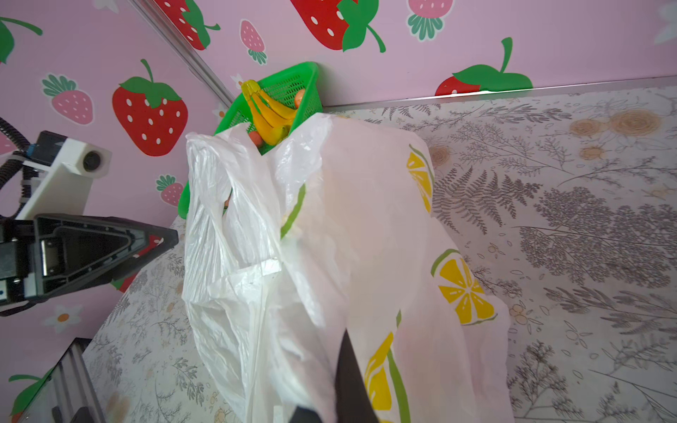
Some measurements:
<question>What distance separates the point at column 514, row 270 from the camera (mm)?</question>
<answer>260 millimeters</answer>
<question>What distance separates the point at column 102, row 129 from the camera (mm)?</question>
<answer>571 millimeters</answer>
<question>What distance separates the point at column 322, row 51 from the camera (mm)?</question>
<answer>503 millimeters</answer>
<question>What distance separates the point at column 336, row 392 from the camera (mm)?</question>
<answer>62 millimeters</answer>
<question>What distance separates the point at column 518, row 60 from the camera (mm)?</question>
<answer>359 millimeters</answer>
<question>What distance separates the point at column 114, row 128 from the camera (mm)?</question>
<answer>588 millimeters</answer>
